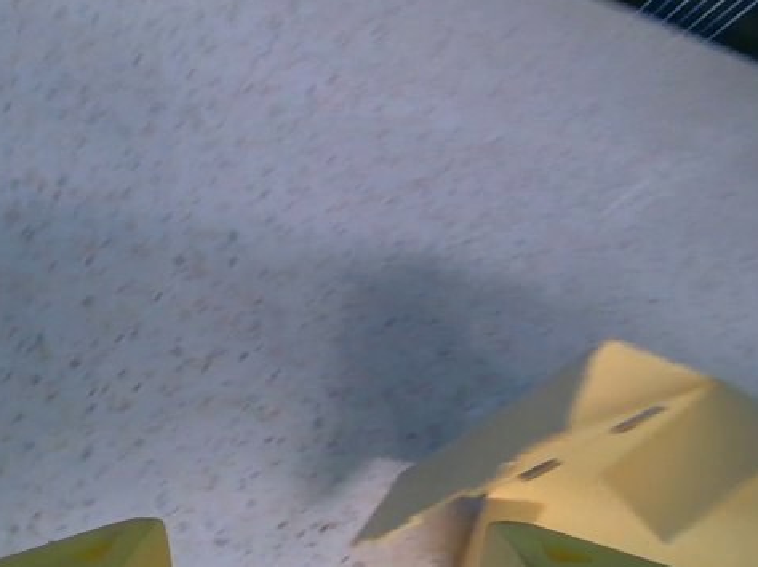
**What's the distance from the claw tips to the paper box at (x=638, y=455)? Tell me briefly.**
0.135 meters away.

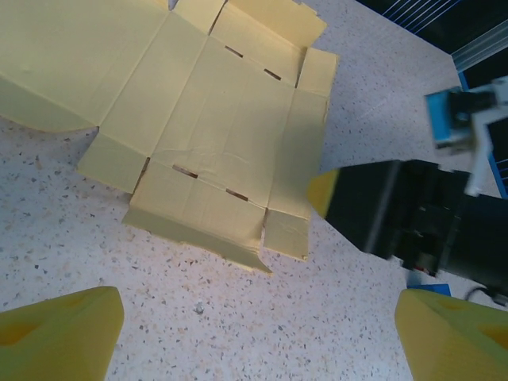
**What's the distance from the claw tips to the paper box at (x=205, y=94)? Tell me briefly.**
0.223 meters away.

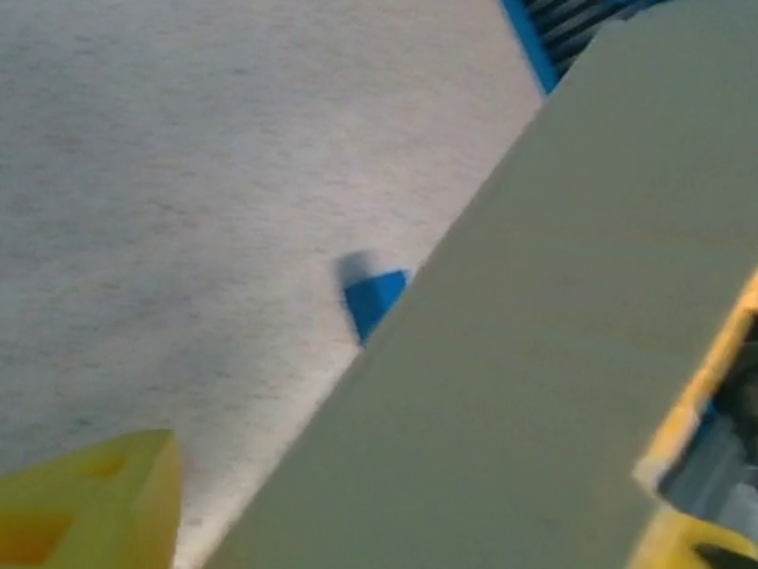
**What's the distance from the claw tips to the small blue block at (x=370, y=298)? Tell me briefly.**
0.354 meters away.

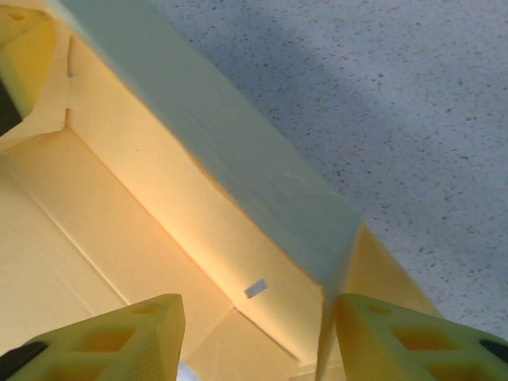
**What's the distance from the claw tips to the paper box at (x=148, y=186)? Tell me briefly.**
0.102 meters away.

